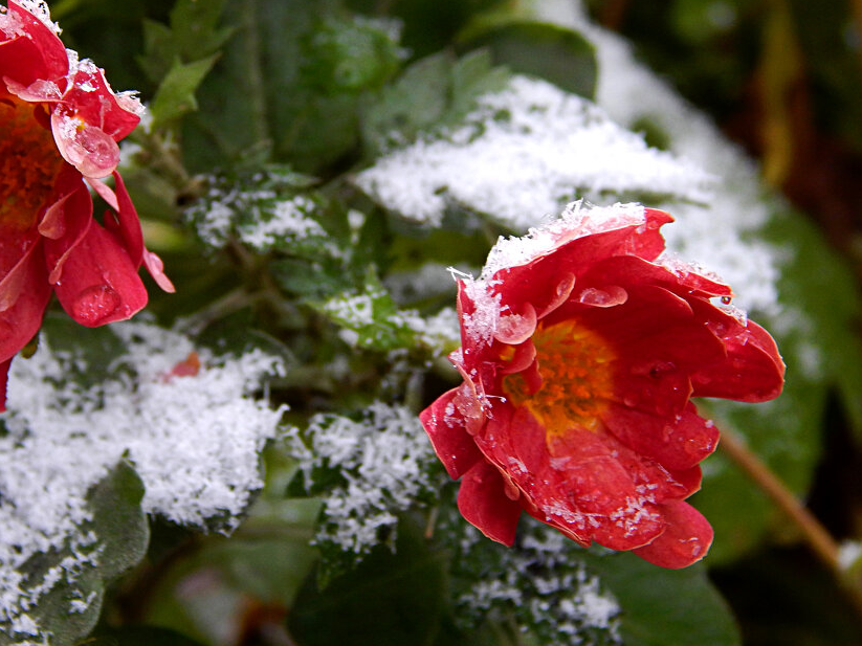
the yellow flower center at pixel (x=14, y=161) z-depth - 148 mm
